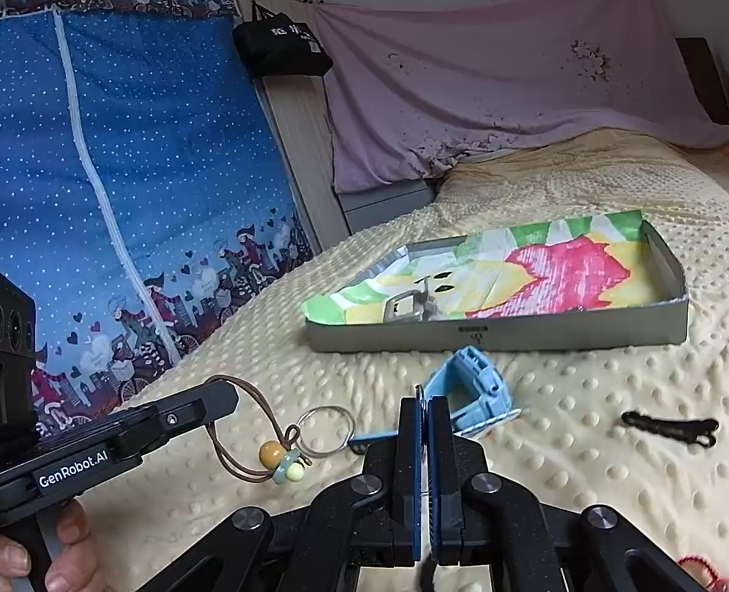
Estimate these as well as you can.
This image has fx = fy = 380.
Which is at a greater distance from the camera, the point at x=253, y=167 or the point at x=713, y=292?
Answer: point at x=253, y=167
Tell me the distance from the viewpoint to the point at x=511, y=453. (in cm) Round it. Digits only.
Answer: 19
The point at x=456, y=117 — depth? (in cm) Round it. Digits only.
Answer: 146
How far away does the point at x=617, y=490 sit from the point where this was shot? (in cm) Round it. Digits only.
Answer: 13
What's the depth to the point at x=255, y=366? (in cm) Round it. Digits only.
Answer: 40
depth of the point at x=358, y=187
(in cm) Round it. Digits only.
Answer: 160
